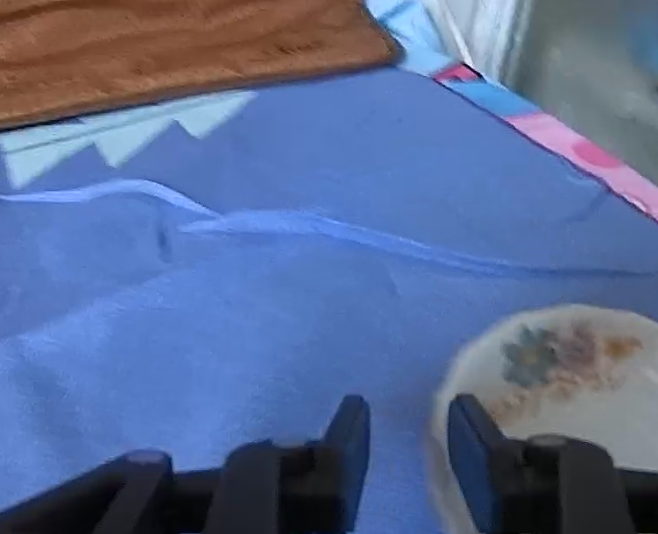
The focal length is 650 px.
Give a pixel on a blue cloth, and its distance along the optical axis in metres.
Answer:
(194, 289), 0.237 metres

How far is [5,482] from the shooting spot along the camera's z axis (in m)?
0.168

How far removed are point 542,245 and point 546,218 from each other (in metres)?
0.025

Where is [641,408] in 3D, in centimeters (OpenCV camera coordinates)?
(9.0, 4.2, 17.2)

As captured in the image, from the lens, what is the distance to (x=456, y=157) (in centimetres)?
34.3

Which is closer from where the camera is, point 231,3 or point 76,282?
point 76,282

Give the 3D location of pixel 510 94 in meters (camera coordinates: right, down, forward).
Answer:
(0.123, -0.120, 0.427)

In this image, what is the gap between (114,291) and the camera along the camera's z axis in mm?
233

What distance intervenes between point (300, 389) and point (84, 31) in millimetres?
328

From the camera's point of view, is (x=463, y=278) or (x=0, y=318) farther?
(x=463, y=278)

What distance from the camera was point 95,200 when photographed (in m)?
0.285

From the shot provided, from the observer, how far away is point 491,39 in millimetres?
572

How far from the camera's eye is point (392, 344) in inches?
8.90

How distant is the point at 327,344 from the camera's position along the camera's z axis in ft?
0.733

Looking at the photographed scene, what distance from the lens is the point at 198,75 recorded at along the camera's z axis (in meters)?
0.404

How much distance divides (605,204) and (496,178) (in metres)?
0.060

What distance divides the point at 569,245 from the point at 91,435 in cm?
21.6

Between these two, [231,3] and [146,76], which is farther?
[231,3]
